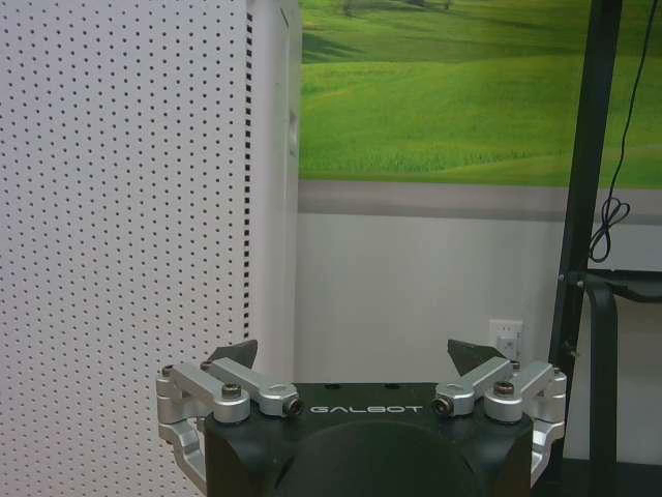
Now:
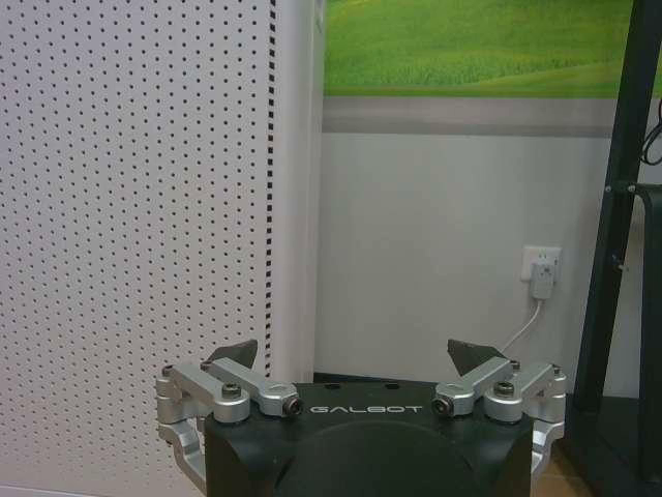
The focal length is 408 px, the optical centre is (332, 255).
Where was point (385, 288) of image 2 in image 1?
[360, 357]
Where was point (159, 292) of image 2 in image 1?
[145, 417]
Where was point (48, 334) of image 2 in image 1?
[36, 454]
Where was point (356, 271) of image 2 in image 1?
[332, 342]
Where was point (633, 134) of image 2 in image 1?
[582, 231]
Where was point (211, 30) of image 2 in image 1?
[192, 190]
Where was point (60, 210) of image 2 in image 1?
[50, 343]
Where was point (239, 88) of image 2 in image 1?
[218, 241]
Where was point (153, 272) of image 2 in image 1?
[139, 400]
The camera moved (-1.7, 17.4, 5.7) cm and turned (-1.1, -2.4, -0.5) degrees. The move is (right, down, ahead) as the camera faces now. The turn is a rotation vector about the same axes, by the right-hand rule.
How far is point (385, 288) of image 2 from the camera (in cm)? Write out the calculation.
Match in image 1: (360, 357)
Lens distortion: small
Without the rotation = (360, 357) rotated by (1.1, 2.4, 0.5) degrees = (376, 349)
Shift in y = 349 - 288 = 61 px
Pixels from centre = 349 - 255 = 94 px
Depth = (focal length · move down - pixels from centre · move ahead) / shift = (408 · 17.4 - 94 · 5.7) / 61 = (7099.2 - 535.8) / 61 = 6563.4 / 61 = 107.6 cm
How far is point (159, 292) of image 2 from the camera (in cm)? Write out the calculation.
Match in image 1: (145, 417)
Lens distortion: small
Without the rotation = (145, 417) rotated by (1.1, 2.4, 0.5) degrees = (165, 404)
Shift in y = 404 - 292 = 112 px
Pixels from centre = 404 - 255 = 149 px
Depth = (focal length · move down - pixels from centre · move ahead) / shift = (408 · 17.4 - 149 · 5.7) / 112 = (7099.2 - 849.3) / 112 = 6249.9 / 112 = 55.8 cm
